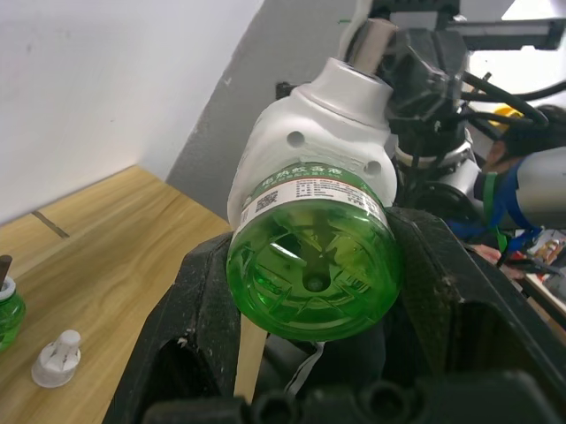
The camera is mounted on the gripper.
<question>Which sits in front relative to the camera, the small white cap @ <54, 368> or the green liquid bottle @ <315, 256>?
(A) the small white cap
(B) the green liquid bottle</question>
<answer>B</answer>
